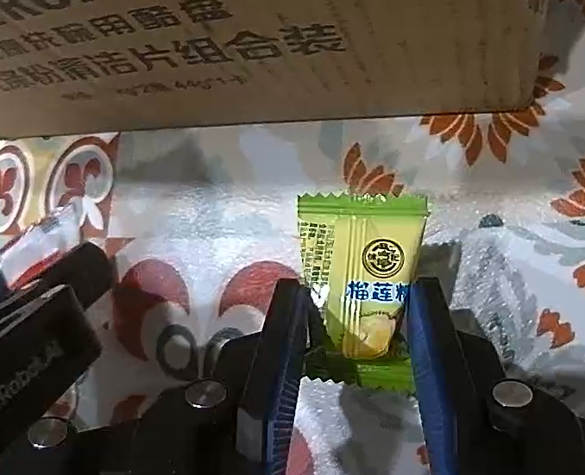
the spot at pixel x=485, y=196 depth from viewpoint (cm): 15
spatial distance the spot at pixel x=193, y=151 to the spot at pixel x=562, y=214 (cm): 13
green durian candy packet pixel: x=361, y=256
